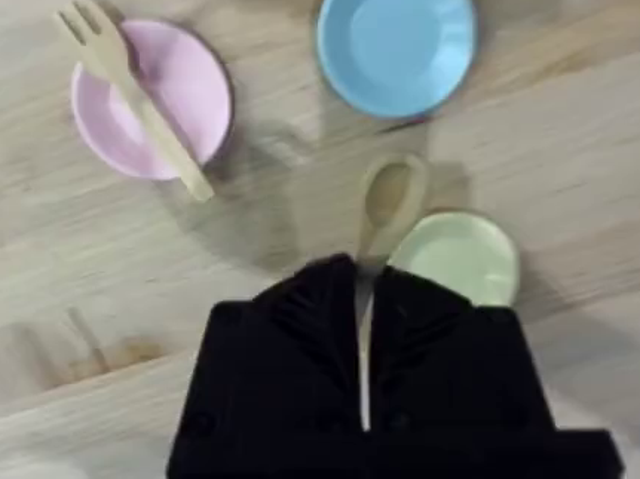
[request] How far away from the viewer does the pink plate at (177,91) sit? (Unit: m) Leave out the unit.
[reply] 0.286
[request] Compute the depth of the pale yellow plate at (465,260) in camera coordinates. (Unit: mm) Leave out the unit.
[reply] 309
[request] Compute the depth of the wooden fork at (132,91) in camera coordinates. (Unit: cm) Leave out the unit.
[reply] 27.6
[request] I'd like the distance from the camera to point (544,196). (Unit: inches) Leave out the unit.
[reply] 11.9
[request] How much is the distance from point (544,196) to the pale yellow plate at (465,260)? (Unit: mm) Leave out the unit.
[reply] 57
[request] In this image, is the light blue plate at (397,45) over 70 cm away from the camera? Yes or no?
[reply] no
